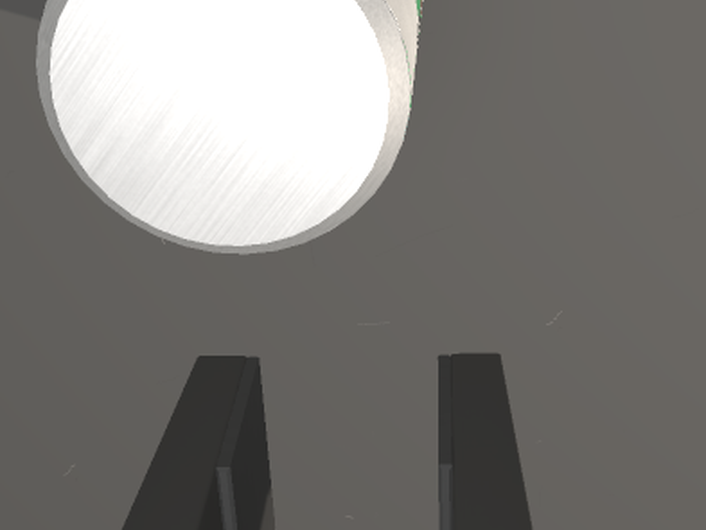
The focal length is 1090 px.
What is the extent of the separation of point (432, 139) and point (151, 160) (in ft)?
0.42

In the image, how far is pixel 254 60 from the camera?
0.21 metres

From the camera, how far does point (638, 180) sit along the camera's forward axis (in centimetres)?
33.2

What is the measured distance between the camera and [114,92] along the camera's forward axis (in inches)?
8.50

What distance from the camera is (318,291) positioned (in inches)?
14.22

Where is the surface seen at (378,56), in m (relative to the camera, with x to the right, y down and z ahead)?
(0.005, -0.040, 0.207)

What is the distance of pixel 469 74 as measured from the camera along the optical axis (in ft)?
1.05

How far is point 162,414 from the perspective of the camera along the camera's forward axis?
1.280ft

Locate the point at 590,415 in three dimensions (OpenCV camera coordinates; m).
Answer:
(0.082, 0.052, 0.376)

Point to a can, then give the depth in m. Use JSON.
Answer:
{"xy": [241, 47], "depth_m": 0.209}

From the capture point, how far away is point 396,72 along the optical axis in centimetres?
21.0

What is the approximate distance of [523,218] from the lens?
0.34 metres
